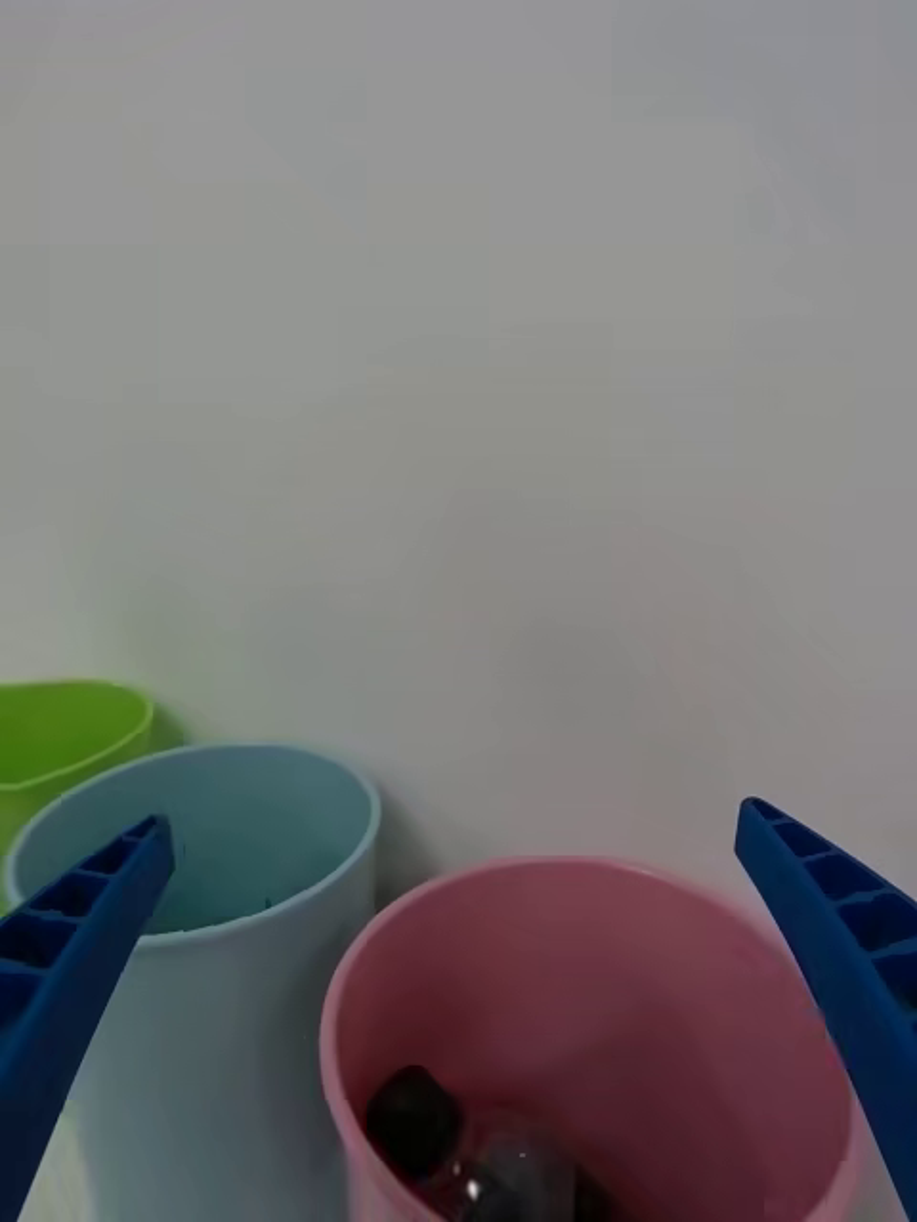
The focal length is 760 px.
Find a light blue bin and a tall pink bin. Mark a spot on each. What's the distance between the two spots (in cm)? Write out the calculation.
Light blue bin: at (209, 1062), depth ≈ 29.9 cm
Tall pink bin: at (673, 1051), depth ≈ 30.5 cm
Difference across the image ≈ 18.8 cm
Depth difference = 30.5 − 29.9 = 0.6 cm
Straight-line distance = √(difference across the image² + depth difference²) = √(18.8² + 0.6²) = 18.8 cm
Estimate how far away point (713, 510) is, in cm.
27.8
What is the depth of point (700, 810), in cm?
30.8
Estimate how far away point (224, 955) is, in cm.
28.4
